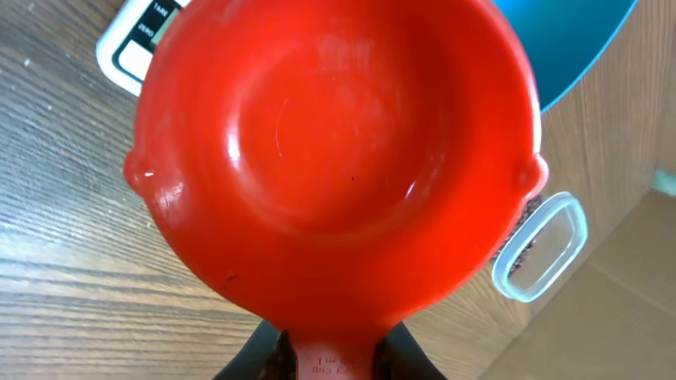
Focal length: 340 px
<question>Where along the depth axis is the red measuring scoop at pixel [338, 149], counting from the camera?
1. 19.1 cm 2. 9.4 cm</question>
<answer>2.</answer>
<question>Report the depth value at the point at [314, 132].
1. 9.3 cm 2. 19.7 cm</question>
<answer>1.</answer>
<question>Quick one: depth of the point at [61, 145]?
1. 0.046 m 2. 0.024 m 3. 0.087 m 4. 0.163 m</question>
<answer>4.</answer>
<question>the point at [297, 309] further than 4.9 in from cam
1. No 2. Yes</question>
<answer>1.</answer>
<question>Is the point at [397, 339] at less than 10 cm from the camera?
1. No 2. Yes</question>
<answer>2.</answer>
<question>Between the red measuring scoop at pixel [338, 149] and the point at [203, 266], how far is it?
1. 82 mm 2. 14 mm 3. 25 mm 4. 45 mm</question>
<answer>4.</answer>
